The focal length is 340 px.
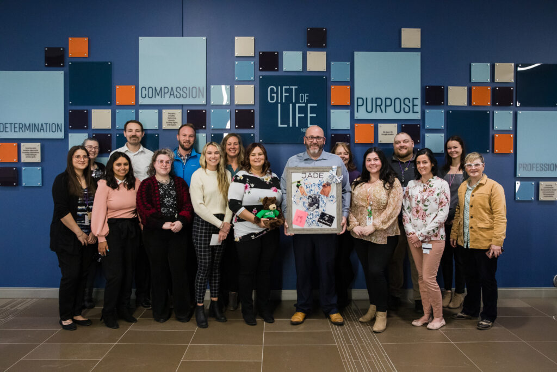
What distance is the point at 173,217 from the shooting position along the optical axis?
308 cm

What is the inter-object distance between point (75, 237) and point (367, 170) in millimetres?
2692

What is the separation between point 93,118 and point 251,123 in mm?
1767

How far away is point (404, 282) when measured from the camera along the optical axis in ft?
12.9

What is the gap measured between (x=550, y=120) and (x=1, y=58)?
6303 millimetres

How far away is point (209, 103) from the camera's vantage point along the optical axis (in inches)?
153

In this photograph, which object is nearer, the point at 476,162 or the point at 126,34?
the point at 476,162

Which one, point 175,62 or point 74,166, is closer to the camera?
point 74,166

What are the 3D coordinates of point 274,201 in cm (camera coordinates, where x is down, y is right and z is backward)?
(14, -3, -308)

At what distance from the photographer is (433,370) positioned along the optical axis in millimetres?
2453

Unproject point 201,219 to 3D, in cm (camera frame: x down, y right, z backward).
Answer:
(30, -70, -315)

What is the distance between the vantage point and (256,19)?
3.87 metres

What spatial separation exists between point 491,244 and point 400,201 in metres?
0.89

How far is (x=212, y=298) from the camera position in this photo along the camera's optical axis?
330cm

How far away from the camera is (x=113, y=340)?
288cm

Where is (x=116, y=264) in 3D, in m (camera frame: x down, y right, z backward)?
(0.71, -1.45, -3.08)

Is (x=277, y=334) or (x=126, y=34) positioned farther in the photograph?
(x=126, y=34)

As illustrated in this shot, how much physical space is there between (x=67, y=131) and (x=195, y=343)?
277 centimetres

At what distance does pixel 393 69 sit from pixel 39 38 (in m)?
4.01

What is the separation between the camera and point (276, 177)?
3.20m

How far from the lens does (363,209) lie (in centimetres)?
309
